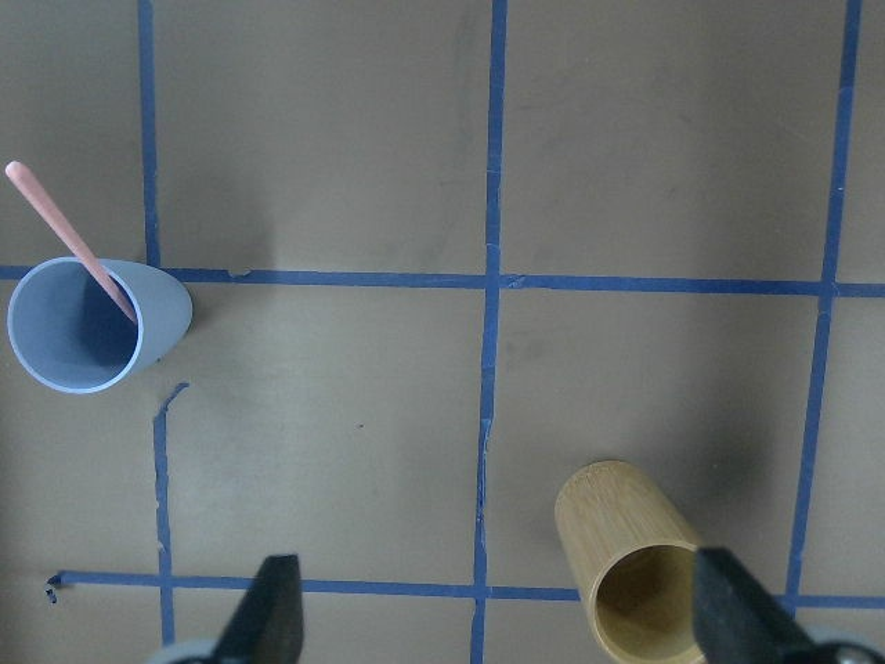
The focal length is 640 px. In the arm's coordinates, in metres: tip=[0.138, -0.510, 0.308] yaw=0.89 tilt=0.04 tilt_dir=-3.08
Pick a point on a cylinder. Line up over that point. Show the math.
Cylinder: at (628, 542)
Going straight down, the gripper lands at: (474, 376)
Offset right in the picture: about 0.082 m
Offset up in the picture: about -0.078 m
Picture right, in the arm's axes = (cos(yaw), sin(yaw)) = (cos(0.89), sin(0.89)) = (0.629, 0.777)
Picture up, in the arm's axes = (-sin(yaw), cos(yaw)) = (-0.777, 0.629)
Move = offset right * picture right + offset up * picture up = 0.082 * (0.629, 0.777) + (-0.078) * (-0.777, 0.629) = (0.112, 0.015) m
Goal = tip + move = (0.138, -0.510) + (0.112, 0.015) = (0.250, -0.495) m
Distance to move = sqrt(0.112^2 + 0.015^2) = 0.113 m
Lined up before the move (within 0.02 m)? 0.113 >= 0.02, so no
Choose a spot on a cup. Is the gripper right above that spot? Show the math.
Cup: at (78, 345)
Going straight down, the gripper lands at: (474, 376)
Offset right in the picture: about -0.257 m
Offset up in the picture: about 0.035 m
Picture right, in the arm's axes = (cos(yaw), sin(yaw)) = (cos(0.89), sin(0.89)) = (0.629, 0.777)
Picture up, in the arm's axes = (-sin(yaw), cos(yaw)) = (-0.777, 0.629)
Move = offset right * picture right + offset up * picture up = -0.257 * (0.629, 0.777) + 0.035 * (-0.777, 0.629) = (-0.189, -0.178) m
Goal = tip + move = (0.138, -0.510) + (-0.189, -0.178) = (-0.051, -0.688) m
Distance to move = sqrt((-0.189)^2 + (-0.178)^2) = 0.260 m
Lined up (within 0.02 m)? 0.260 >= 0.02, so no
